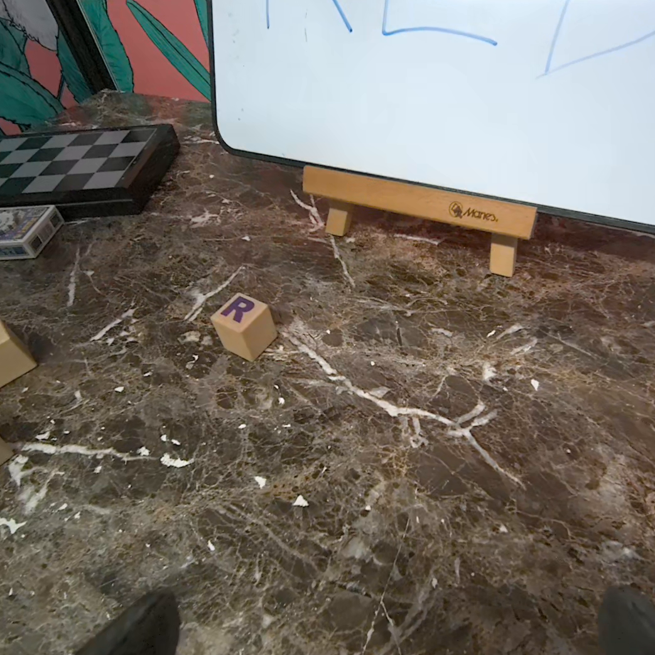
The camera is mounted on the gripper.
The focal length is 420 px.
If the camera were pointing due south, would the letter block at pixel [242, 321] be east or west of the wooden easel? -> east
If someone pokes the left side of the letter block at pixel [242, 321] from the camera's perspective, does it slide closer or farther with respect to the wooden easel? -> closer
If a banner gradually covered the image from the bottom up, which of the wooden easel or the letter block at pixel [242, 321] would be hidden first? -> the letter block
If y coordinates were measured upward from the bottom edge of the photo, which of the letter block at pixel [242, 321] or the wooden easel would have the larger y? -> the wooden easel
